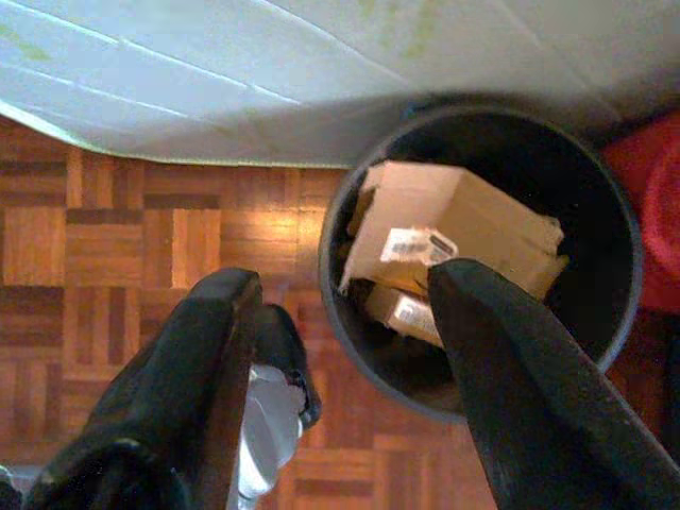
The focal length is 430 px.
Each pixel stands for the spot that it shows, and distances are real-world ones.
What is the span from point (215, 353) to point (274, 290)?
626 millimetres

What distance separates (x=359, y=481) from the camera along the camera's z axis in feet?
2.195

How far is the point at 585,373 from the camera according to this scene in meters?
0.063

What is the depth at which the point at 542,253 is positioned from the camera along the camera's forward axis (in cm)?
44.2

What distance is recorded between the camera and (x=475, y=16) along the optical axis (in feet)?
0.901

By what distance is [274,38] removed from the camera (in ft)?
0.980

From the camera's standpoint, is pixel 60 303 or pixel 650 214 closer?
pixel 650 214

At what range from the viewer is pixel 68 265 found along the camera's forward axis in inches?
27.48

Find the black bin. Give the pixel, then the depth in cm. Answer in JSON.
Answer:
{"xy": [616, 228], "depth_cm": 41.5}

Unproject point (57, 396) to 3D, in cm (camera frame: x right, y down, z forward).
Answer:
(-46.6, 23.8, 71.4)

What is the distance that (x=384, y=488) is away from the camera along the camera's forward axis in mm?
670

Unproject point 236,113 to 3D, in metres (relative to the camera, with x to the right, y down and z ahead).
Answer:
(-0.104, -0.143, 0.435)

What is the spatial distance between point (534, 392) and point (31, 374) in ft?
2.855

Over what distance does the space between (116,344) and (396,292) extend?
49.9cm

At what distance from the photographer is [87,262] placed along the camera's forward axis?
0.697m

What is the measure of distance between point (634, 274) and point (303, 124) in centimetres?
35.7

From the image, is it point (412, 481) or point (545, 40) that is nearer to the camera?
point (545, 40)

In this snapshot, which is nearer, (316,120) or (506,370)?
(506,370)
